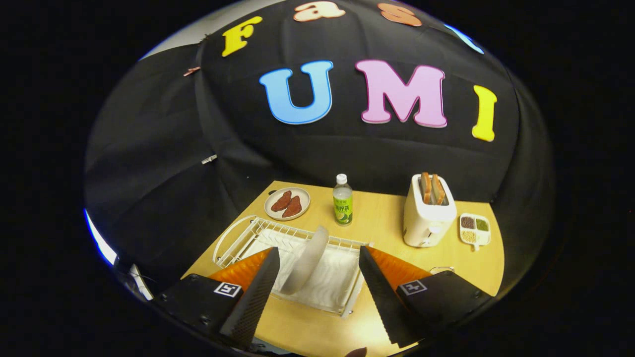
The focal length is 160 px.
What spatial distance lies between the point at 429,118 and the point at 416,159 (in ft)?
0.71

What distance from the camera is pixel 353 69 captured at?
17.28 inches

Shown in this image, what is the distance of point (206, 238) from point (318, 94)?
1.14 metres

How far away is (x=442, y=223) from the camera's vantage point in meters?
0.32

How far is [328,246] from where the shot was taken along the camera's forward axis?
45.3 centimetres

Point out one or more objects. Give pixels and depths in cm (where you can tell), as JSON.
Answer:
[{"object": "green-labelled bottle", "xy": [343, 200], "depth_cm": 47.3}, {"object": "white plate", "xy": [308, 259]}, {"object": "white wire dish rack", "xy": [237, 238]}, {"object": "white toaster", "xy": [427, 210], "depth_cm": 34.7}, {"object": "small divided dish", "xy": [475, 229]}]

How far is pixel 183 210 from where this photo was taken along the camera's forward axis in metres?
0.67

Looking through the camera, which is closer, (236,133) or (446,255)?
(446,255)

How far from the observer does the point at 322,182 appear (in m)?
0.83

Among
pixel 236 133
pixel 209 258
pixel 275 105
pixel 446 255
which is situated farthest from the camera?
pixel 236 133

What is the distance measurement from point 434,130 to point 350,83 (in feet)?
1.26

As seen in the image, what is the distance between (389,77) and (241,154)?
0.86 metres

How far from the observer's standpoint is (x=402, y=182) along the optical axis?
2.267 feet

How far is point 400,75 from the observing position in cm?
40.2

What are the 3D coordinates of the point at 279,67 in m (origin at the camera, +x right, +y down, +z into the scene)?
(-0.175, -0.565, 0.490)

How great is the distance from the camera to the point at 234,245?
17.12 inches

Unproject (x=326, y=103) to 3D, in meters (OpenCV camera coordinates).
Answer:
(0.019, -0.368, 0.565)

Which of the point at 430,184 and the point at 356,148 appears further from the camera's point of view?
the point at 356,148
